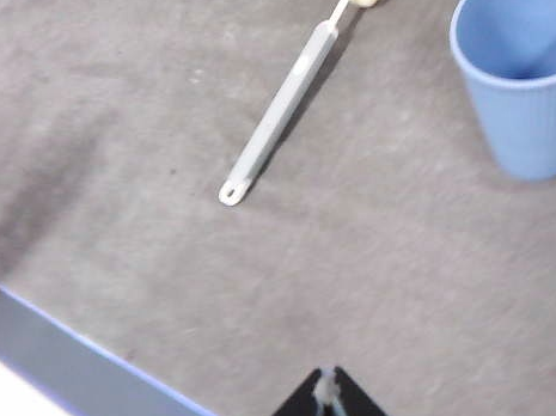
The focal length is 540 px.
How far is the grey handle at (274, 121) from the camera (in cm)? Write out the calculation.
True size ≈ 16.7 cm
Endpoints: (225, 204), (332, 24)
Size in the image = sqrt((332 - 225)^2 + (204 - 24)^2) = 209 px
Distance from the camera = focal length * true size / size in the image = 540 * 16.7 / 209 = 43.1 cm
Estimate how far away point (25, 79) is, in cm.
58.1
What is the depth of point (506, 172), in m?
0.354
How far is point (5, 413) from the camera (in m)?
0.417
